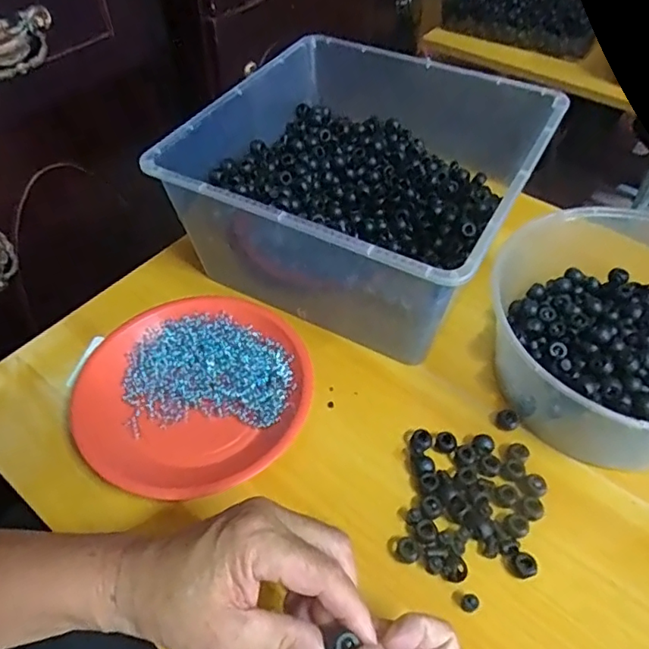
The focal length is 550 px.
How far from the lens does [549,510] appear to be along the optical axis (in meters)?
0.411

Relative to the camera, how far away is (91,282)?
664 millimetres

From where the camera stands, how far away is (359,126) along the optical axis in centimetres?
65.7

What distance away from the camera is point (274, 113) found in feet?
2.021

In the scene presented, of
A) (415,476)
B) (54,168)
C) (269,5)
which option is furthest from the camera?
(269,5)

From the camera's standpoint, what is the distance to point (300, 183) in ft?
1.915

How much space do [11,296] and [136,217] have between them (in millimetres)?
161

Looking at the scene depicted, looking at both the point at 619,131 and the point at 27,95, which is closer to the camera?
the point at 27,95

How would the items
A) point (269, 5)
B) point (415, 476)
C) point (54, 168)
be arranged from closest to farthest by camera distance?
1. point (415, 476)
2. point (54, 168)
3. point (269, 5)

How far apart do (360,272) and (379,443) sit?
14.2cm

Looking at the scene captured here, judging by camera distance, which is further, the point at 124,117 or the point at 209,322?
the point at 124,117

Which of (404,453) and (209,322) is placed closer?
(404,453)

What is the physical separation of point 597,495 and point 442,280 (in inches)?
8.05

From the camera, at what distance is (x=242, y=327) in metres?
0.511

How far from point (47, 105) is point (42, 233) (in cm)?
14.7

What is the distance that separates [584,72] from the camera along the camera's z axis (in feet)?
3.137

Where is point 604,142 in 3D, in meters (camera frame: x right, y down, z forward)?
(0.789, -0.511, 1.556)

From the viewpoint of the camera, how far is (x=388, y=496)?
0.424m

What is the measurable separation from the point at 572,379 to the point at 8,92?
0.539m

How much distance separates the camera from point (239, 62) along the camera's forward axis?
2.147 ft

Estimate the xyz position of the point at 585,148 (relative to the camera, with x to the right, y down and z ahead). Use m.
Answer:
(0.727, -0.491, 1.538)

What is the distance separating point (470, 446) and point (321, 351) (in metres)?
0.157

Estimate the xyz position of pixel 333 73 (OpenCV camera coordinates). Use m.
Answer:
(0.010, -0.291, 0.639)
